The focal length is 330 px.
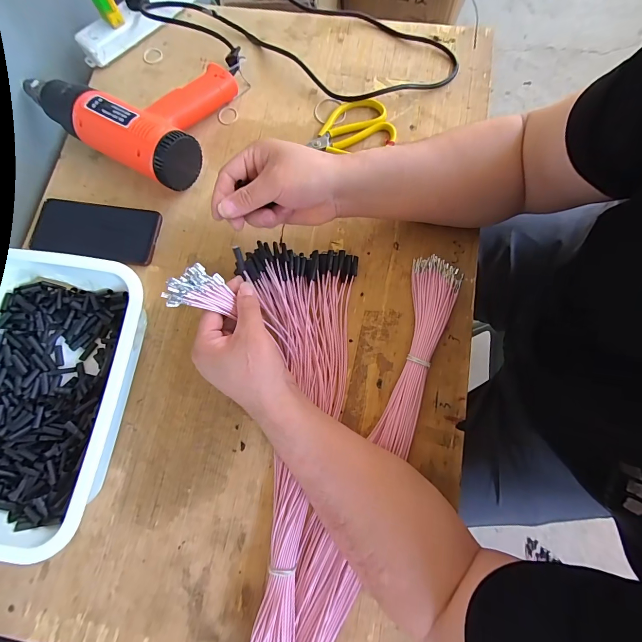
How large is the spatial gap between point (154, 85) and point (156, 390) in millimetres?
451

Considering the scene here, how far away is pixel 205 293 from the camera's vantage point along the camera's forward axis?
0.32 meters

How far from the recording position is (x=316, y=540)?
34.7 centimetres

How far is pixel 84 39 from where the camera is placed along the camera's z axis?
48.4cm

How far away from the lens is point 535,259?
46.9cm

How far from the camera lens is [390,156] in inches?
13.51

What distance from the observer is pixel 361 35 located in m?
0.51

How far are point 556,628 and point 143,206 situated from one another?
0.58 m

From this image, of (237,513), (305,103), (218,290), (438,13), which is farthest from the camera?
(438,13)

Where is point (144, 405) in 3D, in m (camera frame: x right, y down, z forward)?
(-0.211, 0.101, 0.394)

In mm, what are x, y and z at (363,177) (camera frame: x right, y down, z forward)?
(43, -146, 338)

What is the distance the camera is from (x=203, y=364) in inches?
12.27

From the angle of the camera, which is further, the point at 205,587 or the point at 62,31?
the point at 62,31

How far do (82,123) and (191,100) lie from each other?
136mm

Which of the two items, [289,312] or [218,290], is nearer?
[218,290]

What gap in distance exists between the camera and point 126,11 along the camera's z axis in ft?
1.61

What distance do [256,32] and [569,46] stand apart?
152.4 centimetres

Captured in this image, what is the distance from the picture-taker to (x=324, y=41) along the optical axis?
51.0cm

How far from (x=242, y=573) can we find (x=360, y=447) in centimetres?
19.3

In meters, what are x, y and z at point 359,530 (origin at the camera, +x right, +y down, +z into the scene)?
(0.033, 0.177, 0.279)

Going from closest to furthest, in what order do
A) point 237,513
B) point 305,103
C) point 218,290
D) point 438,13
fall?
point 218,290 < point 237,513 < point 305,103 < point 438,13

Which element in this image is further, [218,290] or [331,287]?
[331,287]

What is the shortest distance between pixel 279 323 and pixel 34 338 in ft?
0.98
